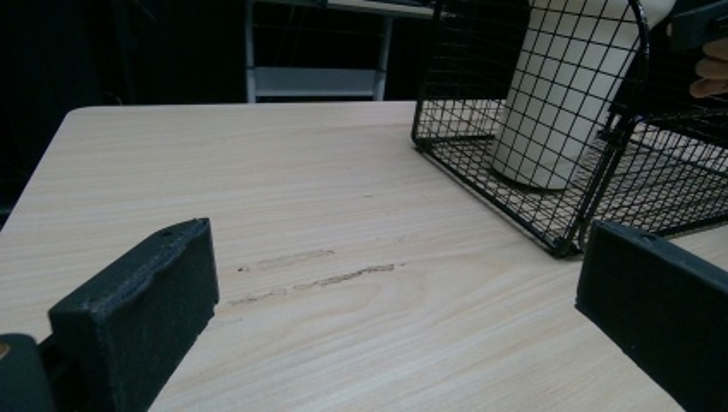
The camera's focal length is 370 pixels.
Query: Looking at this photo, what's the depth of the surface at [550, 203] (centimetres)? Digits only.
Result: 33.1
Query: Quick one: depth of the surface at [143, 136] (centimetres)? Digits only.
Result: 38.1
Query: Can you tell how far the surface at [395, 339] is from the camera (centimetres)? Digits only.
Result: 18.6
